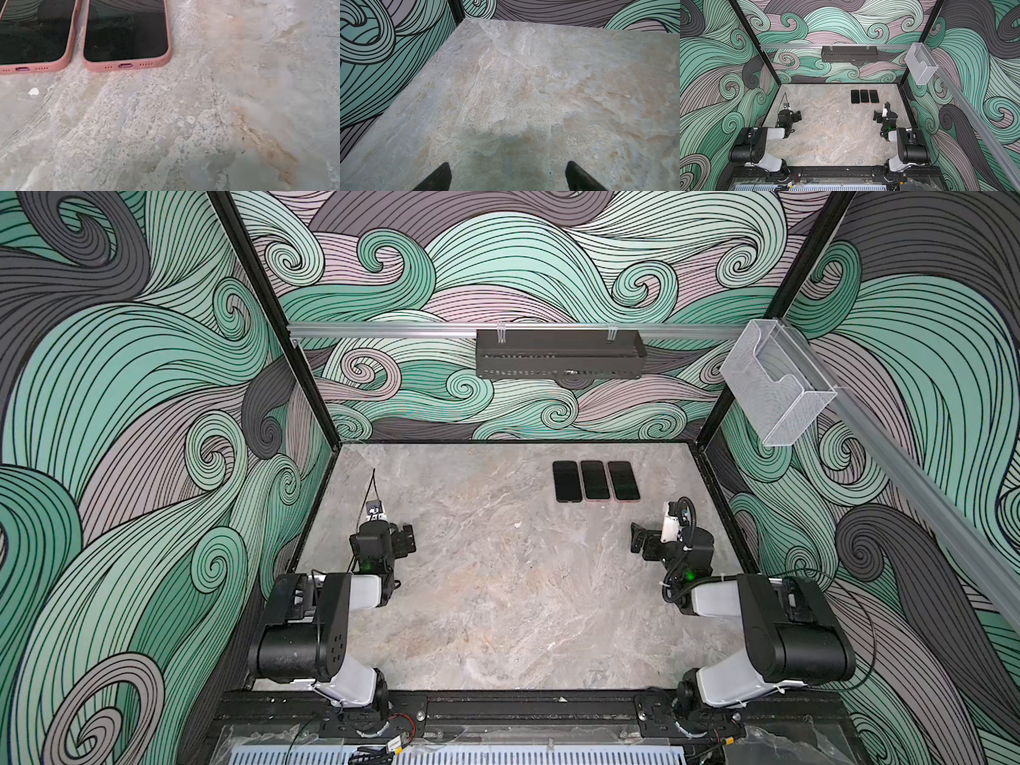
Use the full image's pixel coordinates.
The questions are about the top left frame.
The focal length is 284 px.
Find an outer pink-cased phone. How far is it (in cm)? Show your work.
Pixel: (127, 10)
Edges: (88, 14), (166, 7)
Apparent size = √((166 - 88)² + (14 - 7)²) = 78 px
True size ≈ 7.1 cm
Distance from the camera = focal length × true size / apparent size = 284 × 7.1 / 78 = 25.9 cm
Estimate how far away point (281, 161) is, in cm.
17.5
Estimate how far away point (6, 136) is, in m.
0.202
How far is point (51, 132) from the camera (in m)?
0.201
